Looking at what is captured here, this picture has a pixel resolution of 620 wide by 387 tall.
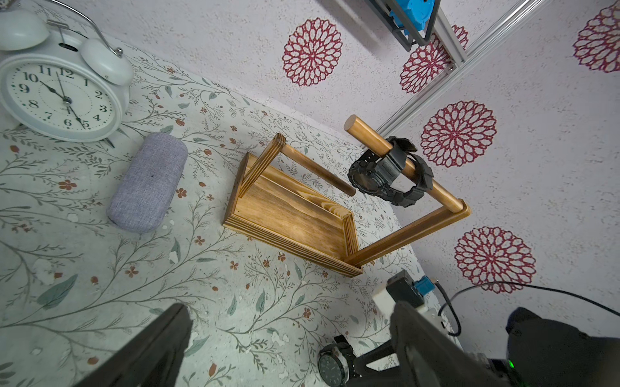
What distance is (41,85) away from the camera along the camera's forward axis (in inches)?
8.95

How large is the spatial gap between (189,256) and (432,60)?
863 millimetres

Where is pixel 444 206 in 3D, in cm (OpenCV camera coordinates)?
(22.7, 2.2, 33.0)

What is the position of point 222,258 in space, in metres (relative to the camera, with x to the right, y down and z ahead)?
(-0.106, 0.092, 0.318)

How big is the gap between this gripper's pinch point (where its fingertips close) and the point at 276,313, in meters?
0.259

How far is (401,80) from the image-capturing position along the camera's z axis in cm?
72.7

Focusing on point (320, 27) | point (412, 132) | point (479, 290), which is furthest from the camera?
point (412, 132)

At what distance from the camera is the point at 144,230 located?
10.18 inches

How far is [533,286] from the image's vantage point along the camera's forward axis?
1.823 ft

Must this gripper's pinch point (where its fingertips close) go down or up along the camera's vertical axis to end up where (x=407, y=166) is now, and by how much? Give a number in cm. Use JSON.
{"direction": "up", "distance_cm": 8.1}

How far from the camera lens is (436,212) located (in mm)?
358

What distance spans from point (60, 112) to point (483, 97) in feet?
3.231

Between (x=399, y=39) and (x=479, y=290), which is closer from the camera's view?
(x=399, y=39)

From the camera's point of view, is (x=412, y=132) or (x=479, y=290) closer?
(x=479, y=290)

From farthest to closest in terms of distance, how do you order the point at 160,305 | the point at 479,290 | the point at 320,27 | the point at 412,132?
the point at 412,132, the point at 479,290, the point at 320,27, the point at 160,305

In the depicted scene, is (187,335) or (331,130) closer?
(187,335)

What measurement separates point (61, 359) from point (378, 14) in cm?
69.6

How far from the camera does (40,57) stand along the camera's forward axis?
20.5 centimetres

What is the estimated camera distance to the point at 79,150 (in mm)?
278

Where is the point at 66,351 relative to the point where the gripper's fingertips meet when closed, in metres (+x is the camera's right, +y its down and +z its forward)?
(-0.205, 0.085, 0.099)

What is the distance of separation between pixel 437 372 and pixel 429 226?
1.157ft

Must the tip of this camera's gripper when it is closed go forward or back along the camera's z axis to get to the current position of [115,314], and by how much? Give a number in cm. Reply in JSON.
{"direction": "forward", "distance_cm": 12.9}

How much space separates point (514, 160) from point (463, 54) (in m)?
0.349

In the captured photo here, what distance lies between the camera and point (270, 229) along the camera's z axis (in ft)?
1.297

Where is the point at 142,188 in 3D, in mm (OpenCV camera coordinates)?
(-188, -4, 268)

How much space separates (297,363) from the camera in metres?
0.306

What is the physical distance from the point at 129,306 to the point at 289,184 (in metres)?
0.326
